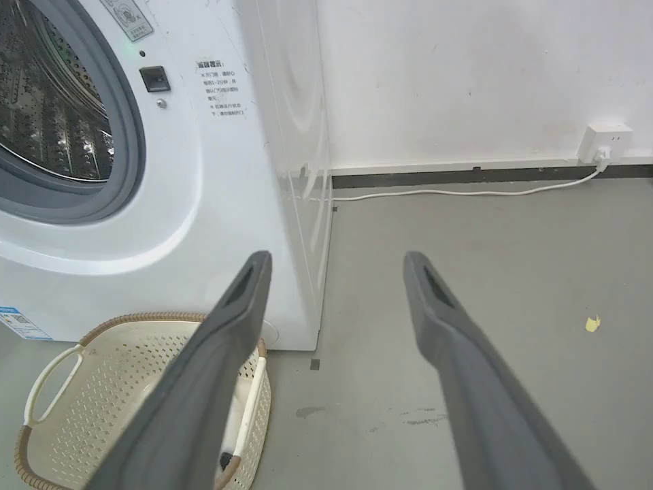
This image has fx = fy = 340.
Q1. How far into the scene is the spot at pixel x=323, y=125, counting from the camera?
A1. 74.9 cm

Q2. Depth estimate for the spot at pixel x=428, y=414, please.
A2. 51.4 cm

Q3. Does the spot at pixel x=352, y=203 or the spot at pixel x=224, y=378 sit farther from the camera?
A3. the spot at pixel x=352, y=203

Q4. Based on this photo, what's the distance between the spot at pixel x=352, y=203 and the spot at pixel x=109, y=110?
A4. 66.1 cm

